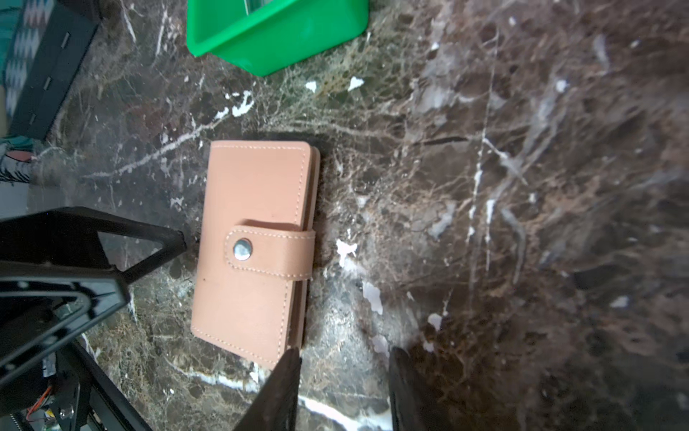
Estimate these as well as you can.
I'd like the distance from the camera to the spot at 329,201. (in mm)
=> ~127 millimetres
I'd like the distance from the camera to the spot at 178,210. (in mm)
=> ~196 millimetres
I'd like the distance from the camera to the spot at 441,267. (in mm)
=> ~100 millimetres
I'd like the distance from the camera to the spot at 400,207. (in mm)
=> ~109 millimetres
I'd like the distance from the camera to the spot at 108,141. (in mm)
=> ~270 millimetres
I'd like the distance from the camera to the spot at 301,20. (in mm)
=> ~107 millimetres
